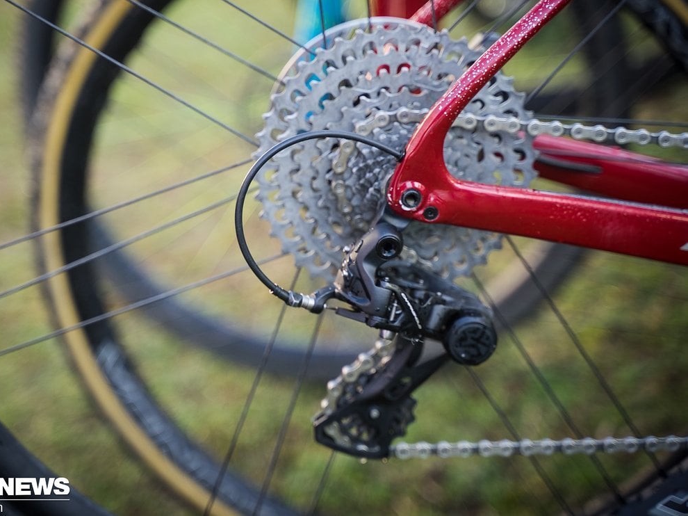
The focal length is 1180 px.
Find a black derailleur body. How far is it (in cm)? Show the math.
Position in the image: (411, 297)
Edge pixels: (345, 254), (492, 351)
Apparent size = sqrt((492 - 345)^2 + (351 - 254)^2) = 176 px
Real size ≈ 11.2 cm
Distance = focal length * real size / apparent size = 1180 * 11.2 / 176 = 75.1 cm
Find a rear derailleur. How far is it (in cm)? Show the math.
Position in the image: (399, 345)
Edge pixels: (359, 455), (402, 224)
Apparent size = sqrt((402 - 359)^2 + (455 - 224)^2) = 235 px
Real size ≈ 15.1 cm
Distance = focal length * real size / apparent size = 1180 * 15.1 / 235 = 75.8 cm
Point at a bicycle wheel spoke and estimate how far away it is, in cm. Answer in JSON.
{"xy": [109, 316], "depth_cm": 87.9}
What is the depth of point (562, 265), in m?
1.083
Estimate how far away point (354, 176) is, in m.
0.771
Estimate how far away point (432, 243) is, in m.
0.792
